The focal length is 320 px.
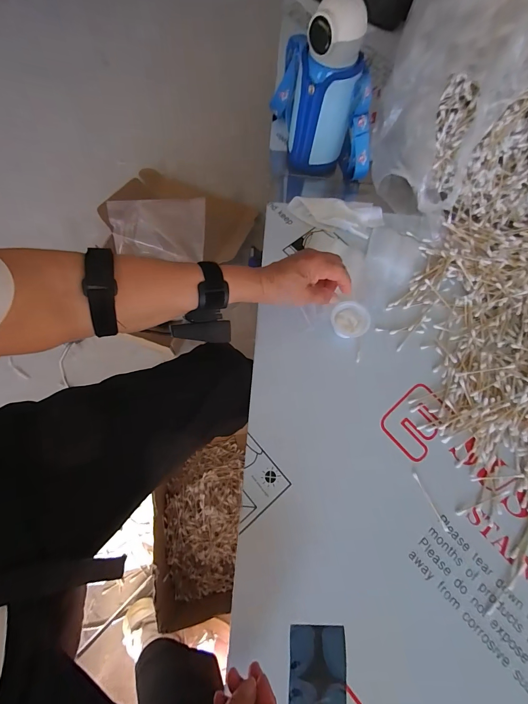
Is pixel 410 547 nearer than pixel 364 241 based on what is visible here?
Yes

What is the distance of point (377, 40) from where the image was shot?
74.2cm

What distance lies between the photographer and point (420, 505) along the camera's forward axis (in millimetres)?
395

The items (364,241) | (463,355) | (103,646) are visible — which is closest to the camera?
(463,355)

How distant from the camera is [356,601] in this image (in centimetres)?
36.0

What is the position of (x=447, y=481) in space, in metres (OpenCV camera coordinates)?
(0.231, 0.162, 0.406)

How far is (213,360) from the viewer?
449mm

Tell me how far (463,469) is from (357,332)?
8.62 inches

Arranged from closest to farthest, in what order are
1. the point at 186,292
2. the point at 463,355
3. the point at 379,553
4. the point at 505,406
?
the point at 186,292 → the point at 379,553 → the point at 505,406 → the point at 463,355

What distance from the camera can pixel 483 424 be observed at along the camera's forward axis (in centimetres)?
42.0

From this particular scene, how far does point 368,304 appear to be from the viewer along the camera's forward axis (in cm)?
48.2

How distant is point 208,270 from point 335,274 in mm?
154

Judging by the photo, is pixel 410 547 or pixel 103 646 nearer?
pixel 410 547

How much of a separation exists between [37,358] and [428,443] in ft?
3.203

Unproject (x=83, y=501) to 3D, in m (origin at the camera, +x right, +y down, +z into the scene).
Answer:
(-0.204, 0.169, 0.365)

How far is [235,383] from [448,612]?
14.22 inches

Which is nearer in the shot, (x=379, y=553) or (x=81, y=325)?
(x=81, y=325)

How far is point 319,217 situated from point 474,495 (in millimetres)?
451

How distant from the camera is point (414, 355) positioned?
0.461 meters

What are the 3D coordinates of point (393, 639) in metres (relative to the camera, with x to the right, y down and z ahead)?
(0.140, 0.313, 0.351)

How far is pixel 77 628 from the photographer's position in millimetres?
362

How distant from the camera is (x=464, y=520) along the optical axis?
0.393m

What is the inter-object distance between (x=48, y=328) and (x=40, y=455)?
189mm
